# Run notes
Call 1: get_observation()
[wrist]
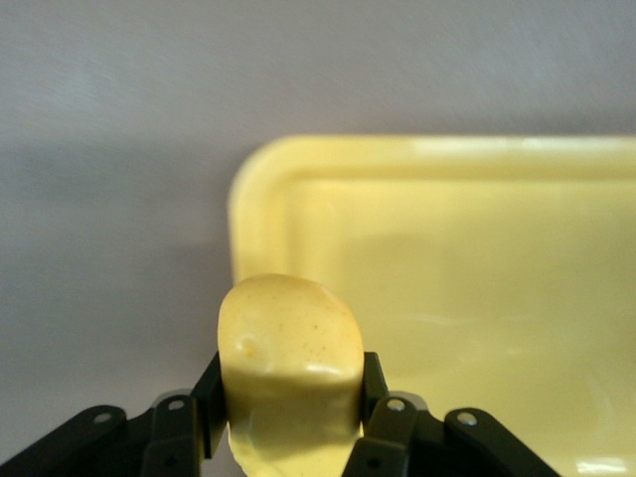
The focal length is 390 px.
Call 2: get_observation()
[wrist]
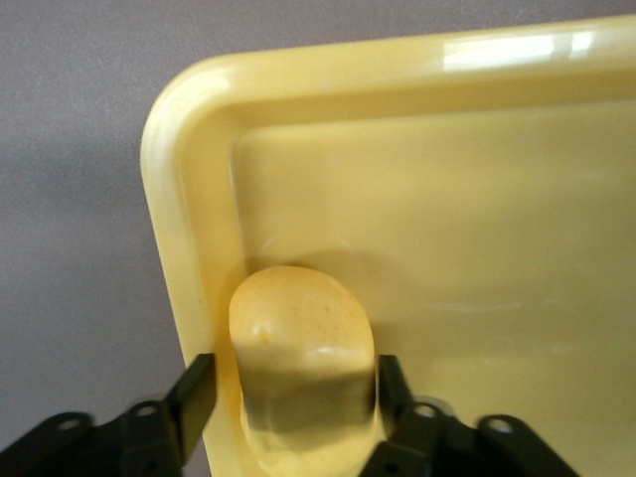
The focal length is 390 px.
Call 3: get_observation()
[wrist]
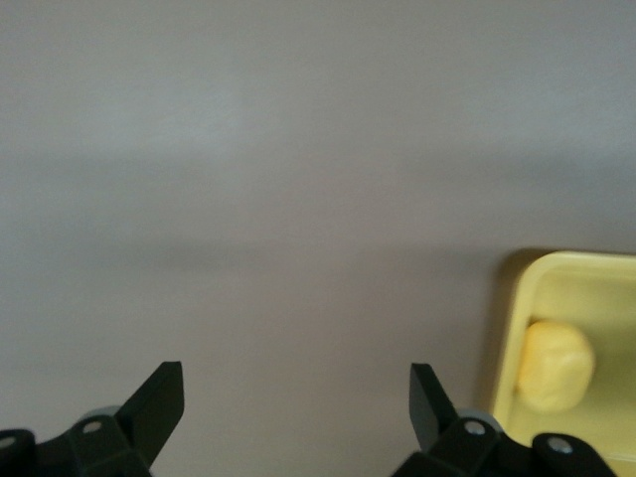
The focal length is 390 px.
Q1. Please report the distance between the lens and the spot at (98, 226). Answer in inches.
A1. 17.2 inches

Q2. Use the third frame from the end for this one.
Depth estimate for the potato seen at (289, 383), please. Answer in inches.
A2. 4.8 inches

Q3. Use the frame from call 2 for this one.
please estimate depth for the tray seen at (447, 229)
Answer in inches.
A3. 6.3 inches

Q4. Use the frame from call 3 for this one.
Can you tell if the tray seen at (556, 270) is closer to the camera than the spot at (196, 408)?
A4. yes

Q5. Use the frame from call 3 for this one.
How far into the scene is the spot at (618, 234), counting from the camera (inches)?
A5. 14.2 inches

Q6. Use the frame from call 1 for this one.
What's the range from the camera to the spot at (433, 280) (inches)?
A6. 8.8 inches

